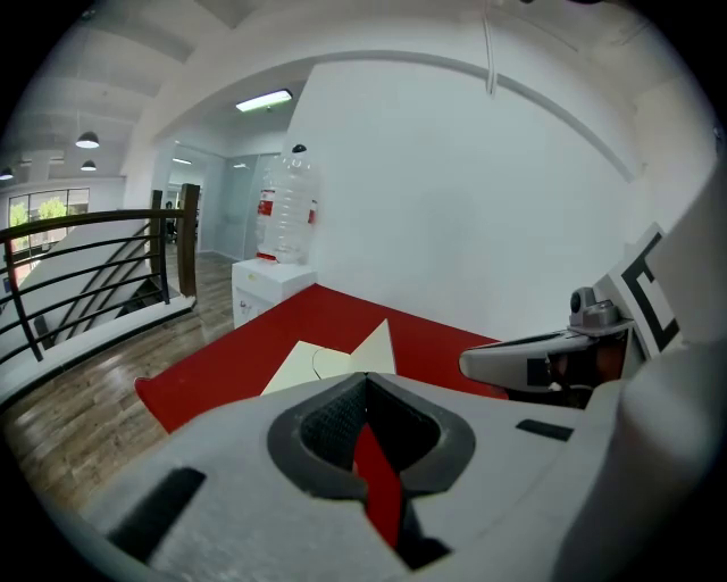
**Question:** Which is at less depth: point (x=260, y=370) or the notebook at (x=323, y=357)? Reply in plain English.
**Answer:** Of point (x=260, y=370) and the notebook at (x=323, y=357), the camera is closer to point (x=260, y=370).

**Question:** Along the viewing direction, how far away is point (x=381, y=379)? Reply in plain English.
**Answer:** The distance from the camera to point (x=381, y=379) is 3.8 in.

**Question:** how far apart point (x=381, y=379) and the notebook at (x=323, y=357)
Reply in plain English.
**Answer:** Measured point to point, point (x=381, y=379) and the notebook at (x=323, y=357) are 13.6 in apart.

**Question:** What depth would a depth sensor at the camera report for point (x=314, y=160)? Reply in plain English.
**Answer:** The distance from the camera to point (x=314, y=160) is 28.6 in.

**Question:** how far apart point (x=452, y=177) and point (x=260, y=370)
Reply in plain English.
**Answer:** Point (x=452, y=177) and point (x=260, y=370) are 37.9 in apart.

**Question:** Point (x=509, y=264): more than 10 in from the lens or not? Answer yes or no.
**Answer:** Yes.

